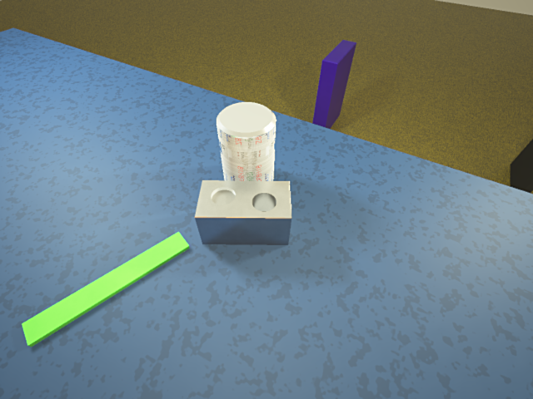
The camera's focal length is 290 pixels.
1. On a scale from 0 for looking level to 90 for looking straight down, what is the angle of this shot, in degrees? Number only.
49
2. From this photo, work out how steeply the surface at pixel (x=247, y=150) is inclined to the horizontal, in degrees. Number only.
90
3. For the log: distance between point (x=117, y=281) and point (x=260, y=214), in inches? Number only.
7.0
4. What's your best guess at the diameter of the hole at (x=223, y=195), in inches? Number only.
1.1
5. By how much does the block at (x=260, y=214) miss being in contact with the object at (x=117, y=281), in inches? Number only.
0.6
